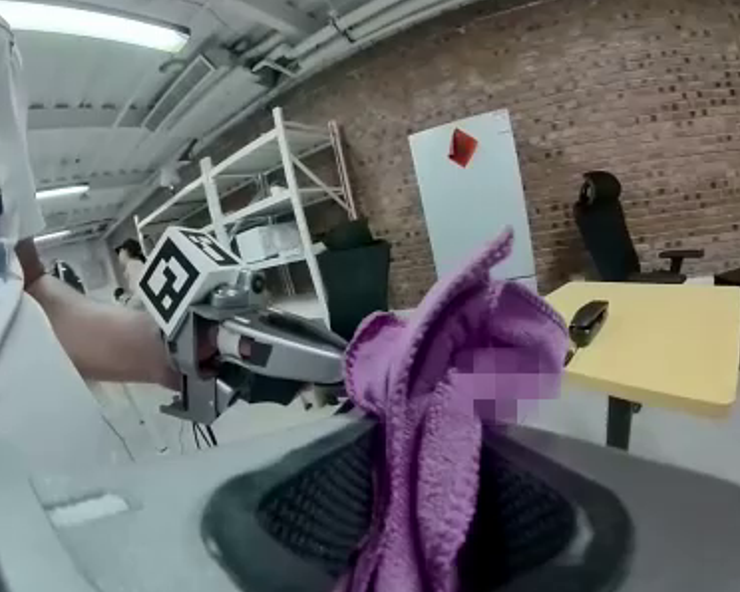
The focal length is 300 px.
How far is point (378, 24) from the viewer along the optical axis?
5.162 feet

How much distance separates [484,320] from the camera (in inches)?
3.94

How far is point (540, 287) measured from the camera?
1846mm

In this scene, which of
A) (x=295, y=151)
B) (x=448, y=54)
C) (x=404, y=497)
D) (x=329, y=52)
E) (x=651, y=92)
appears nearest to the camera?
(x=404, y=497)

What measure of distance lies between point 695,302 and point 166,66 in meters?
2.832

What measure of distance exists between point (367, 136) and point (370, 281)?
3.990 feet

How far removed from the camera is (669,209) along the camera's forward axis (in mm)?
1258

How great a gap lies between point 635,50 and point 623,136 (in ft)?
1.890

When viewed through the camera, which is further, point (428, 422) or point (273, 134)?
point (273, 134)

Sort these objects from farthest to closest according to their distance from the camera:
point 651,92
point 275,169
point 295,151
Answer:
point 275,169 → point 295,151 → point 651,92

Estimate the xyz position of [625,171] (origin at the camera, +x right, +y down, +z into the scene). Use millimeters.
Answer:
(1533, -750, 1339)

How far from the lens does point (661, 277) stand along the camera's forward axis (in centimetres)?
84.0

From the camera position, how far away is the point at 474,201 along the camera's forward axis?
135.2 centimetres

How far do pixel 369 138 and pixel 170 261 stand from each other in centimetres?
225.3

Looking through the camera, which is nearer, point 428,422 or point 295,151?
point 428,422

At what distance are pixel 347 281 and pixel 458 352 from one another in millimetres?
1735

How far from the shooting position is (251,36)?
1903mm

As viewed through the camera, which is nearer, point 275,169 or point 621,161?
point 621,161

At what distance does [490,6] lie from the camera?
1.383 metres

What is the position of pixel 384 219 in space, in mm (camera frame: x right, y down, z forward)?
(109, -595, 2288)

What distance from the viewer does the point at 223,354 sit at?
0.774 feet

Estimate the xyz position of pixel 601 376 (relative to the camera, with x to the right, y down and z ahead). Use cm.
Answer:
(42.0, 15.8, 45.0)

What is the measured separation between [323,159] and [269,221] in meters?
0.799
